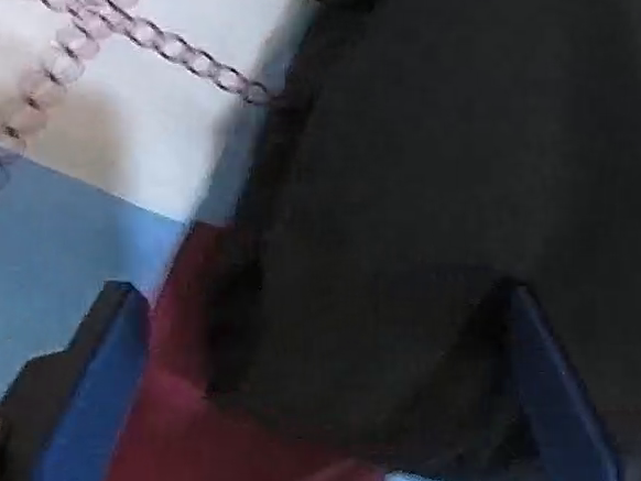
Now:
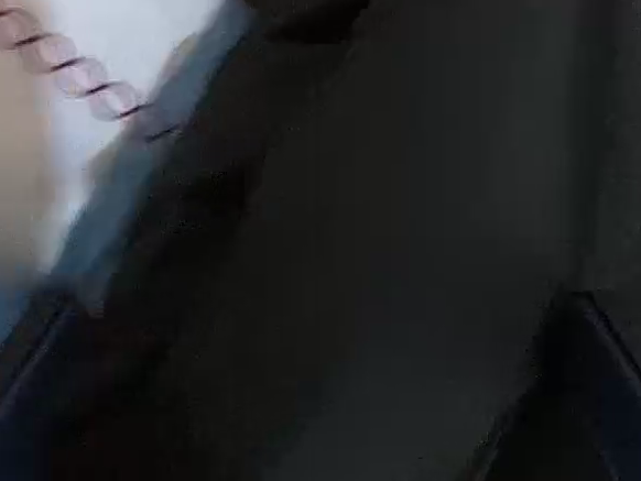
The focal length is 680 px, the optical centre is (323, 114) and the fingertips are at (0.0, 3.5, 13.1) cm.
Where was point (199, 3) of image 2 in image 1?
[280, 3]
